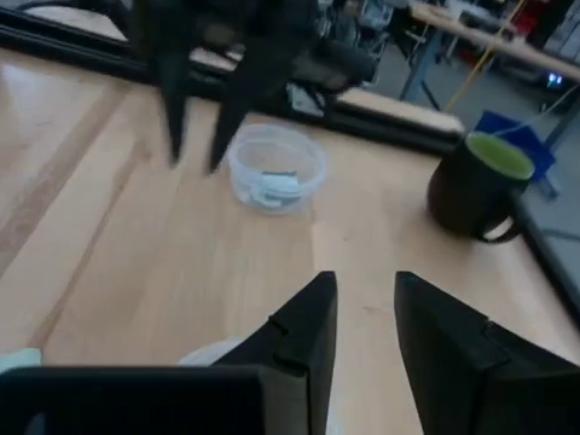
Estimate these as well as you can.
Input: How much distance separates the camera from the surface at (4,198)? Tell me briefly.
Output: The depth is 34.4 cm.
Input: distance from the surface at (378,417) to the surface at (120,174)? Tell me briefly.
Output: Approximately 32.1 cm.
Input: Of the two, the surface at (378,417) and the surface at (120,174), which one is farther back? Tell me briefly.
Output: The surface at (120,174) is further.
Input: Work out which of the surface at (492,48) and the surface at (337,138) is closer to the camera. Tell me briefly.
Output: The surface at (337,138), I think.
